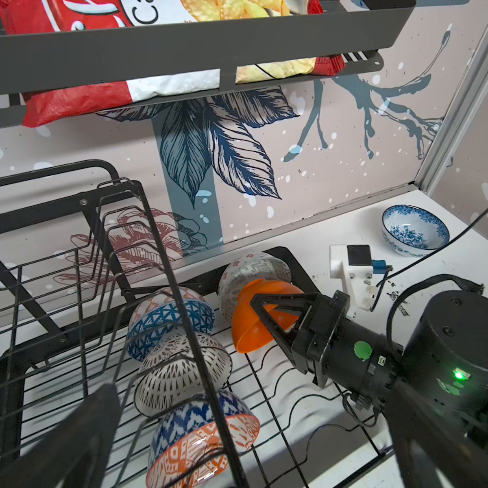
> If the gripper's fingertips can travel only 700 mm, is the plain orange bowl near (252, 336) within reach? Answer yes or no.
Yes.
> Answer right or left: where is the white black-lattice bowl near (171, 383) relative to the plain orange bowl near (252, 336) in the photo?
left
